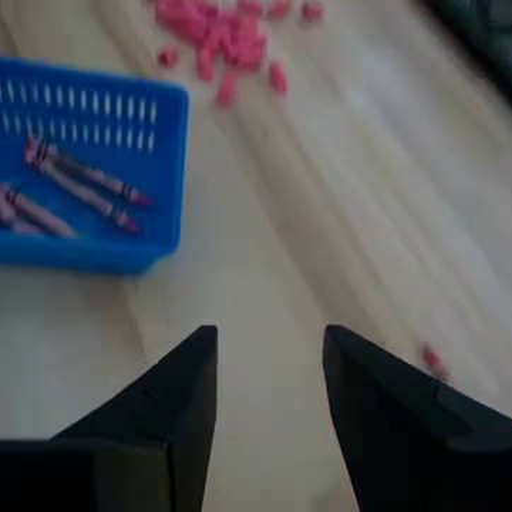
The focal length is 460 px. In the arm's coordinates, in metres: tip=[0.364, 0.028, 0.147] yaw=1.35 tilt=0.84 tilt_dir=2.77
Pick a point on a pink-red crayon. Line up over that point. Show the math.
Pink-red crayon: pixel (41, 150)
Spot straight below the gripper: (200, 425)
Error right in the image ≈ -0.109 m
Error up in the image ≈ 0.160 m
Image right, in the arm's axes = (cos(yaw), sin(yaw)) = (cos(1.35), sin(1.35)) = (0.219, 0.976)
Image up, in the arm's axes = (-sin(yaw), cos(yaw)) = (-0.976, 0.219)
Move = error right * image right + error up * image up = -0.109 * (0.219, 0.976) + 0.160 * (-0.976, 0.219) = (-0.180, -0.071) m
Target = tip + move = (0.364, 0.028) + (-0.180, -0.071) = (0.184, -0.043) m
Distance to move = sqrt((-0.180)^2 + (-0.071)^2) = 0.193 m
Lined up before moving (within 0.02 m)? 0.193 >= 0.02, so no
